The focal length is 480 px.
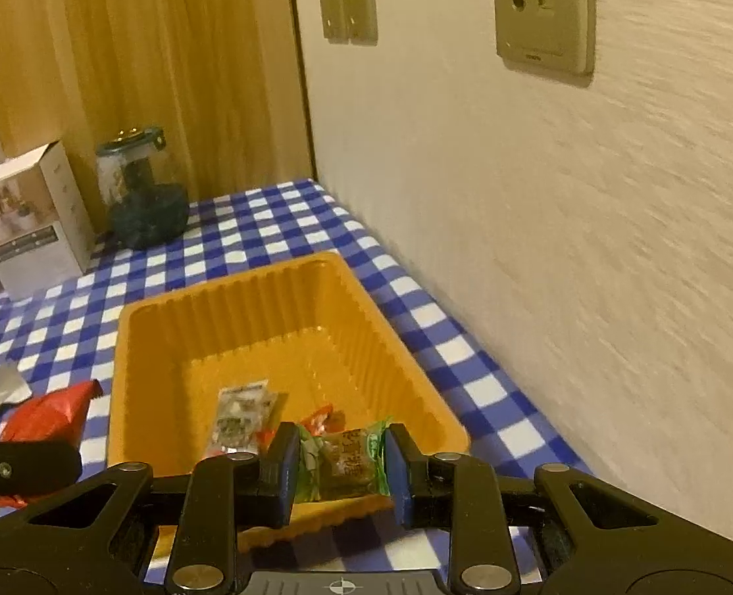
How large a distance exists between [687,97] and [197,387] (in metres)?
0.419

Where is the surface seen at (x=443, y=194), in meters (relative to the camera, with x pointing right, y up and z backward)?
(0.069, 0.093, -0.432)

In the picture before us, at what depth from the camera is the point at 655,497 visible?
0.248 metres

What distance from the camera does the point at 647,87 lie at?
0.195 meters

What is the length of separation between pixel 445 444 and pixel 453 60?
0.280 meters

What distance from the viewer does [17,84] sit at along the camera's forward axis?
0.558 meters

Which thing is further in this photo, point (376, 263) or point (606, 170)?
point (376, 263)

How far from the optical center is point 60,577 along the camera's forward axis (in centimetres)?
4.7

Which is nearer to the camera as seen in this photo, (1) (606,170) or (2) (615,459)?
(1) (606,170)

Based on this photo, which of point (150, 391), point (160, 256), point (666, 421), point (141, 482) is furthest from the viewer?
point (160, 256)

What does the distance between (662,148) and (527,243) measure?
5.51 inches

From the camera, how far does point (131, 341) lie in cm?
38.1

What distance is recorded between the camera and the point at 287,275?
45.6 cm

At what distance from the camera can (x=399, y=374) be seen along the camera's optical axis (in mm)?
327

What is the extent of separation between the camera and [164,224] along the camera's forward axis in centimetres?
65.6

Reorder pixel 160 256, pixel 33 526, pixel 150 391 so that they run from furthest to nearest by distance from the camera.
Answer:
pixel 160 256
pixel 150 391
pixel 33 526

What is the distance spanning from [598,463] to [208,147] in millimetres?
704

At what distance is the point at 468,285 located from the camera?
43.3 cm

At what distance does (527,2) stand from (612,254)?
15.5cm

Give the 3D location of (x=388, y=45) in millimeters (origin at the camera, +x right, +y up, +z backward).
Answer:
(24, 249, -442)

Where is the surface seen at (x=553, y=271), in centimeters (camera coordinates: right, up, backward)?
(12.4, 1.8, -31.2)

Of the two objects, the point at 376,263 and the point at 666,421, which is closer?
the point at 666,421

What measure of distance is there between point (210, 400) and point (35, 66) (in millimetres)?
591
